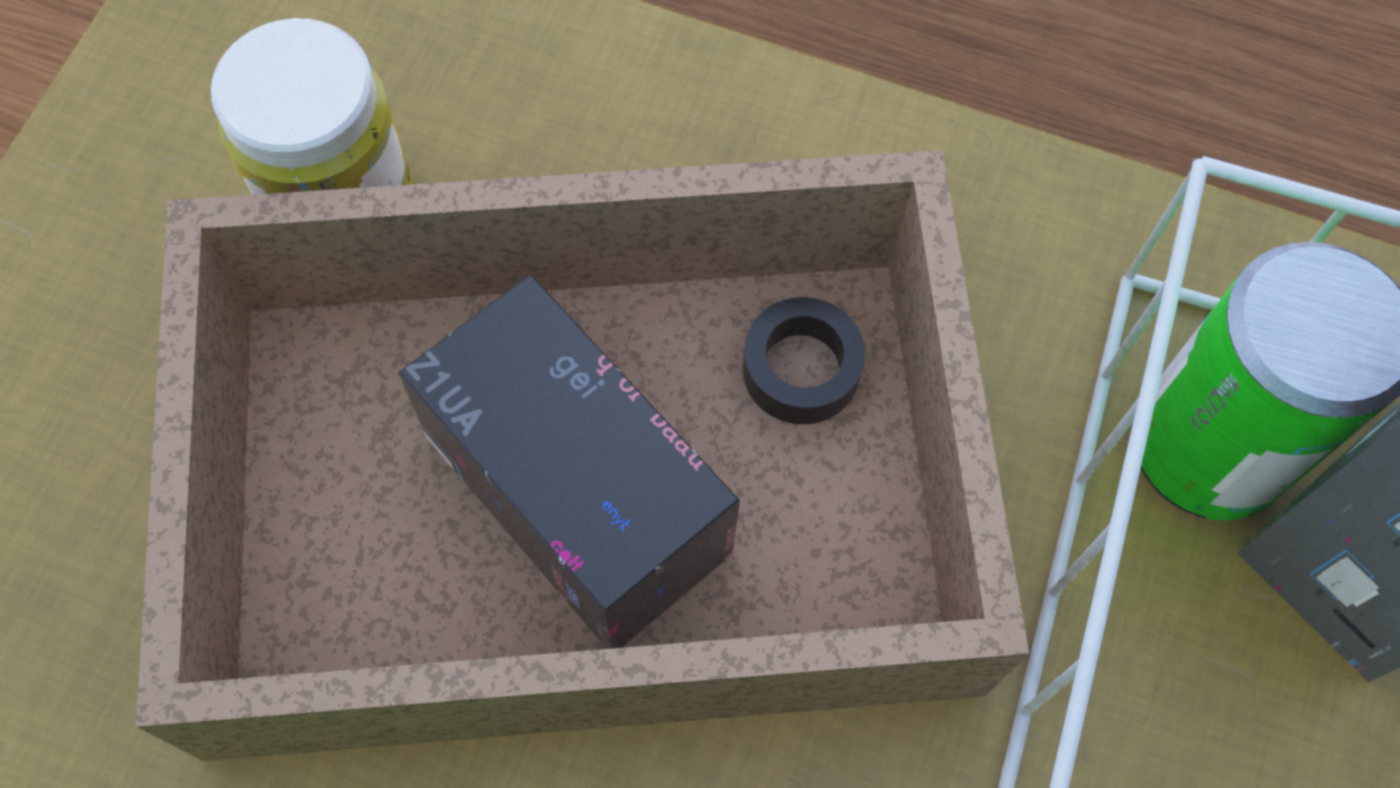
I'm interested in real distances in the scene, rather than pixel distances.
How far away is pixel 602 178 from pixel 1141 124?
1.021m

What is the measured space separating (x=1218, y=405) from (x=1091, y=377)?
102mm

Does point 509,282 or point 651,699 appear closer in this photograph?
point 651,699

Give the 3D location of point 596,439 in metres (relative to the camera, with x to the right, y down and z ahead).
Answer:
(-0.037, 0.016, 0.532)

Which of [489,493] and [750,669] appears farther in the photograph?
[489,493]

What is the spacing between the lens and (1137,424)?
1.665 ft

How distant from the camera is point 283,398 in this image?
24.04 inches

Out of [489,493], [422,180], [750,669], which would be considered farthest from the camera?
[422,180]

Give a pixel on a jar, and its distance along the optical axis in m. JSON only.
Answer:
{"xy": [305, 112], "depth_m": 0.556}

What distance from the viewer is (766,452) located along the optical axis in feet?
1.985

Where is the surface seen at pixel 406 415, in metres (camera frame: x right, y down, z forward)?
(-0.121, 0.009, 0.609)

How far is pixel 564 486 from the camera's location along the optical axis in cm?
52.5

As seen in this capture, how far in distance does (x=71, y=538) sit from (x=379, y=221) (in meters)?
0.180

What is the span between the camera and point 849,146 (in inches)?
26.21

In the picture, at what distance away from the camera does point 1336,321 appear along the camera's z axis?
0.500 meters

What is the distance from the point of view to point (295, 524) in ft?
1.935

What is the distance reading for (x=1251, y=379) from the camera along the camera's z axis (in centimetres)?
49.8

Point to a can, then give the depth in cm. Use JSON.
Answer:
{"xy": [1274, 380], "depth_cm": 49.2}

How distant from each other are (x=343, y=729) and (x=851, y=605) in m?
0.198
